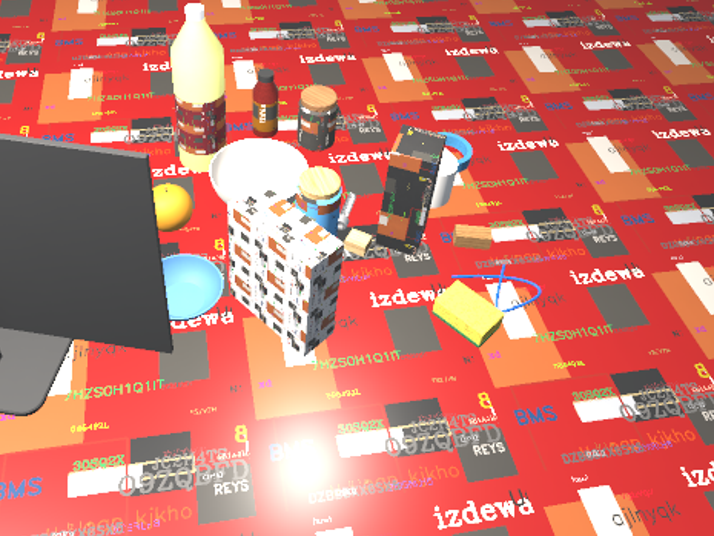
> The bottle at (x=264, y=105) is further than the point at (x=286, y=335) by how much?
0.257 metres.
> Depth of the bowl at (x=257, y=166) from the viewer?
1.305 metres.
> Which of the two, the point at (x=57, y=346) or the point at (x=158, y=135), is further from the camera?
The point at (x=158, y=135).
> Give me the range from the camera to the point at (x=423, y=175).
1.098 metres.
> Determine whether the point at (x=272, y=120) or the point at (x=246, y=243) is closer to the camera.
The point at (x=246, y=243).
> From this vantage point, how far off is the point at (x=410, y=226)?
1.182 metres.
> I need the actual distance from the bowl at (x=257, y=166) to the bottle at (x=264, y=105), not the on-screen one.
0.125 metres.
